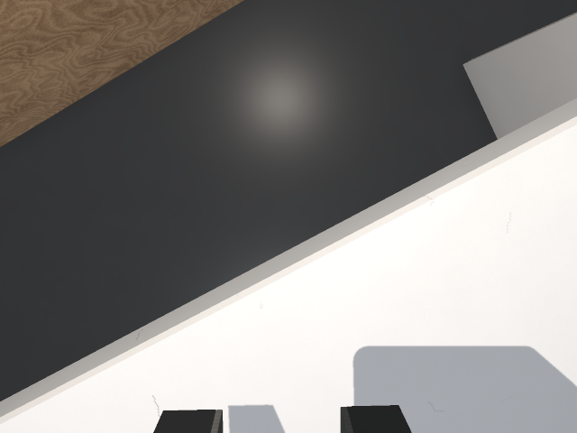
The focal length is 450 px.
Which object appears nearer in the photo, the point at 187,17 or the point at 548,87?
the point at 548,87

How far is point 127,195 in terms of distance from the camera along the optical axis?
88.2 centimetres

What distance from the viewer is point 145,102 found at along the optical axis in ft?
2.786

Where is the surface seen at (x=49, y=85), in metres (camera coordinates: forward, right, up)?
(0.713, -0.380, 0.208)

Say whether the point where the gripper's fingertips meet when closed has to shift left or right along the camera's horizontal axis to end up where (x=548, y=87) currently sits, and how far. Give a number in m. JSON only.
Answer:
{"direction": "right", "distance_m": 0.350}

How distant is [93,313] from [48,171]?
299 millimetres

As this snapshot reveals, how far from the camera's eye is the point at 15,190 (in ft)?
2.907

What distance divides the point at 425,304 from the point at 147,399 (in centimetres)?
10.9

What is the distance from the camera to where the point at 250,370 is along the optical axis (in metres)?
0.167

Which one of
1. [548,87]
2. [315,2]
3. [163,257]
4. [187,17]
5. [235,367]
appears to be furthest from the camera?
[163,257]

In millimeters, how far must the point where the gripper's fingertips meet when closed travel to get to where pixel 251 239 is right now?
779

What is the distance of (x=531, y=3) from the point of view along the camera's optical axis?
2.626 ft

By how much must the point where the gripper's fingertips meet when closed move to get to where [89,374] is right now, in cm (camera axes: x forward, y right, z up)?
(5.5, -7.4, -0.5)

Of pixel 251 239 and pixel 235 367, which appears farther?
pixel 251 239

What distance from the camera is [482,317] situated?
0.161 metres

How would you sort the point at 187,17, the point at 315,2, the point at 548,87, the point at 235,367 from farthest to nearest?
the point at 315,2, the point at 187,17, the point at 548,87, the point at 235,367

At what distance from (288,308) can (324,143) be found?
71.6 cm

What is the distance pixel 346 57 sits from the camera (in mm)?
825

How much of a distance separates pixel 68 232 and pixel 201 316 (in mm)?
839

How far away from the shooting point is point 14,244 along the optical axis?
2.972 feet

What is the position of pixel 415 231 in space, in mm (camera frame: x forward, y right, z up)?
(156, 44, -5)

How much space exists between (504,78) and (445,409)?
0.667 m

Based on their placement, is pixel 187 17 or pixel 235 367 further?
pixel 187 17

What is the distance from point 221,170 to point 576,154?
0.756 meters

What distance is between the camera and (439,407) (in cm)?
16.7

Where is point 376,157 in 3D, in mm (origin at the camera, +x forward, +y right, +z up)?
(855, 168, 113)
